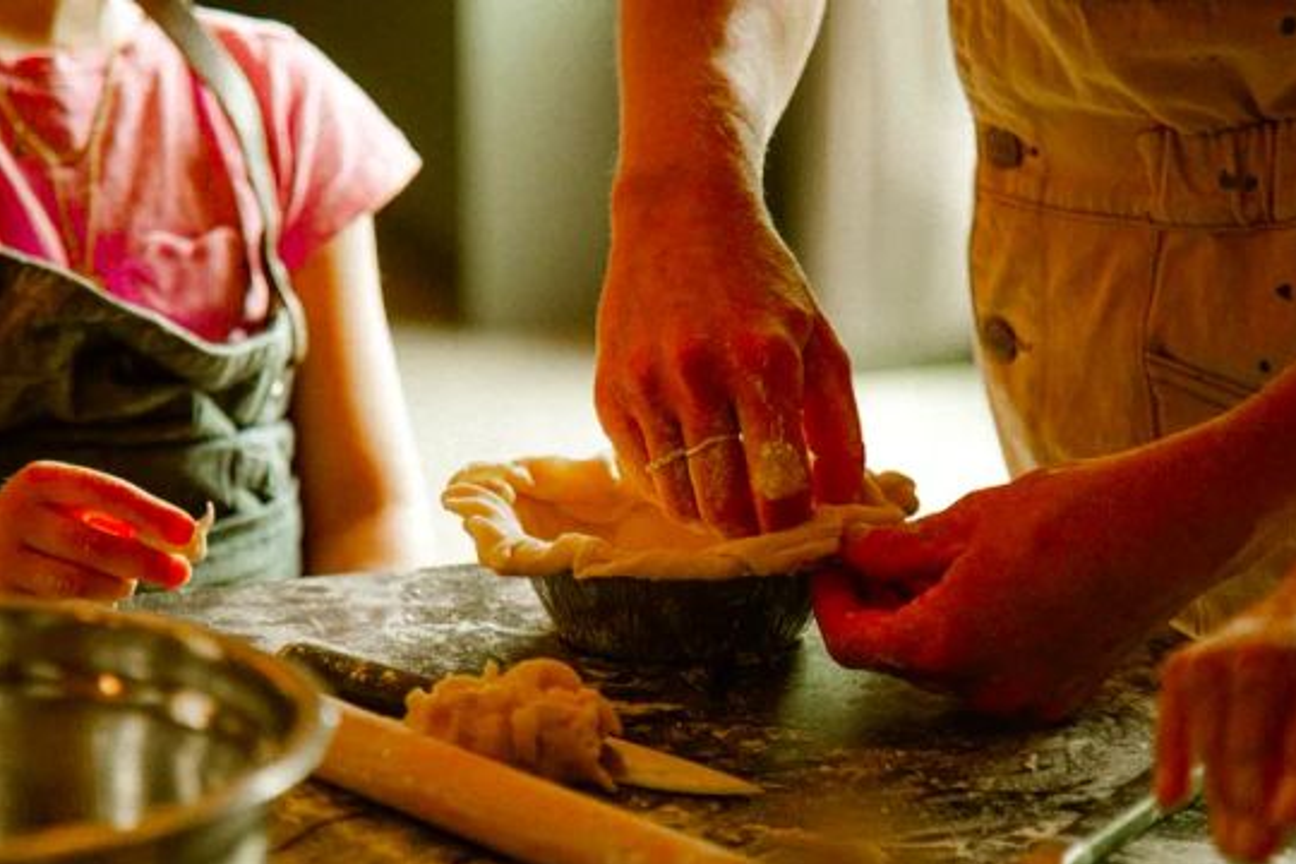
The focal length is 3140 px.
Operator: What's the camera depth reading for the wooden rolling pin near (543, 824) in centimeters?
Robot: About 108.5 centimeters from the camera.
